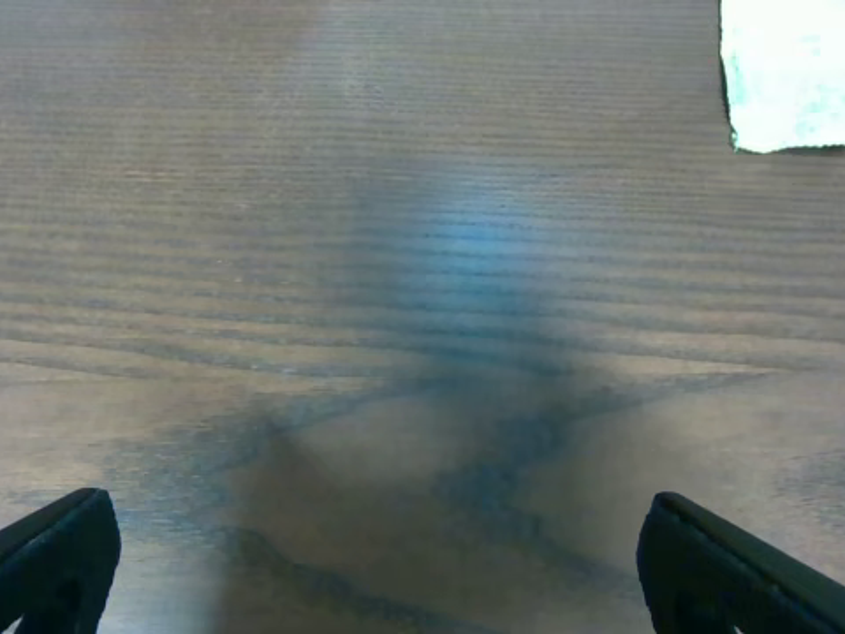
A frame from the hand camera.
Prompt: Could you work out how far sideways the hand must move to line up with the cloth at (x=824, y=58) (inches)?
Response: right by 8 in

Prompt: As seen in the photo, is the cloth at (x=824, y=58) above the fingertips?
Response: yes

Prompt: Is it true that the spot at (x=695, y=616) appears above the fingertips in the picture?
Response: no

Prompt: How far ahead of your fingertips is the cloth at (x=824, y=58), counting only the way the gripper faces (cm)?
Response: 20 cm

